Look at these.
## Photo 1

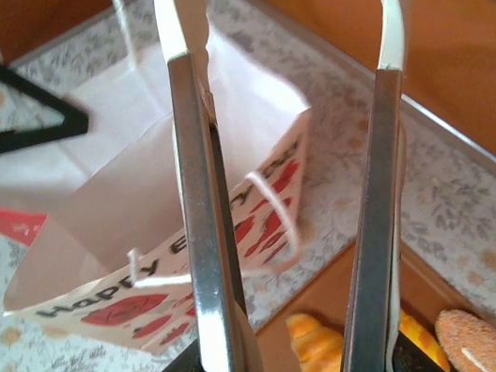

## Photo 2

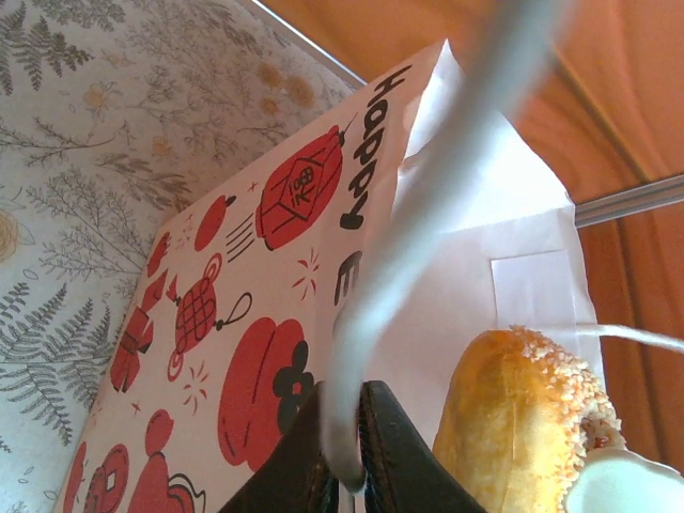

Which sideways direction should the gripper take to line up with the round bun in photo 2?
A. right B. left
A

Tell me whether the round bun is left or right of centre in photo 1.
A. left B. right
B

